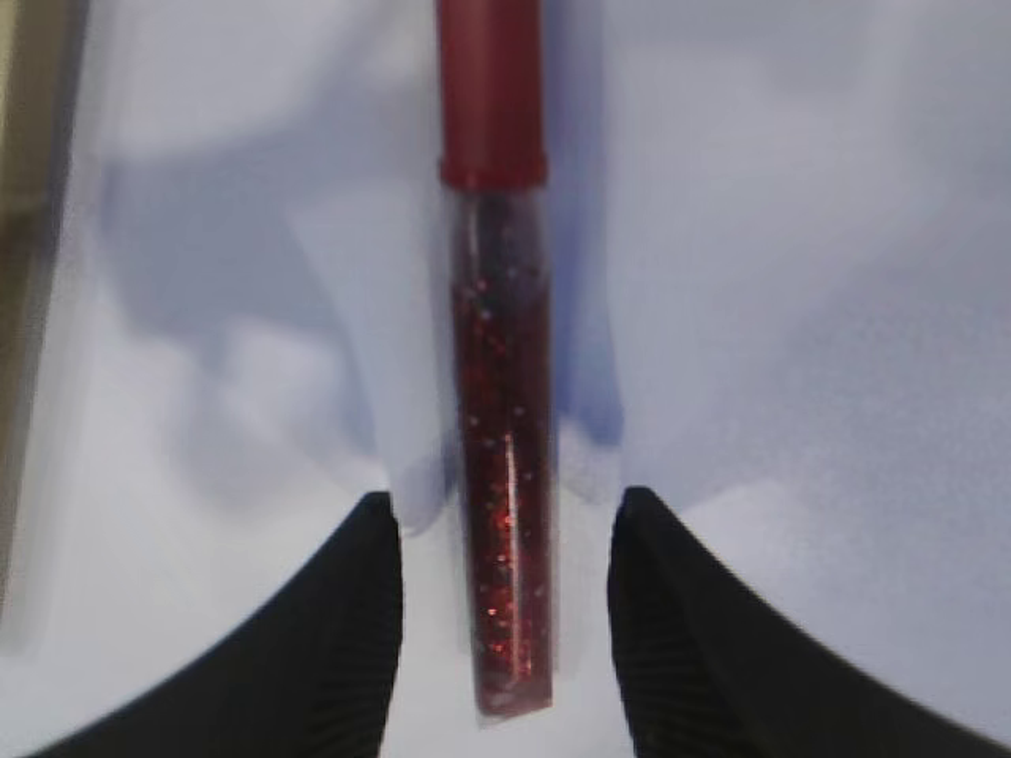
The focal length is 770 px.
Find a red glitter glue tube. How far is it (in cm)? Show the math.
Pixel: (501, 397)
Edges: (454, 359), (551, 357)
Size in the image = √((551 - 454)² + (359 - 357)²) = 97 px
Physical size ≈ 1.4 cm
Distance = focal length × physical size / size in the image = 770 × 1.4 / 97 = 11.1 cm
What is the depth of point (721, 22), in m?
0.097
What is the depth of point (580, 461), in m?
0.126
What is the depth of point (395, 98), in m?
0.102
